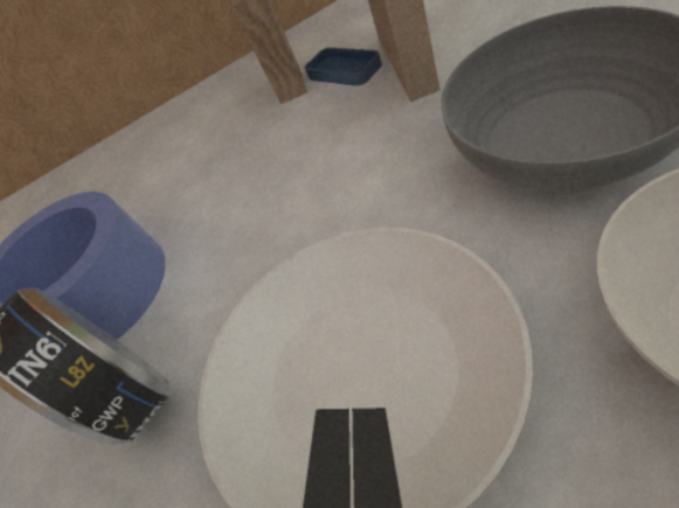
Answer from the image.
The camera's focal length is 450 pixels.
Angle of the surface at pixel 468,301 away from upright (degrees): 61
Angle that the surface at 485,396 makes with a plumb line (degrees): 61
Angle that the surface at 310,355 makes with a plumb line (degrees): 90
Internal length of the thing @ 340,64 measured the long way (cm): 6.2
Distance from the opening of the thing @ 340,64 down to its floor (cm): 0.8
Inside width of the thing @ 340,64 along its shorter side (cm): 2.9
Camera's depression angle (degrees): 46
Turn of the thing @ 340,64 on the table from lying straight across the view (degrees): 38
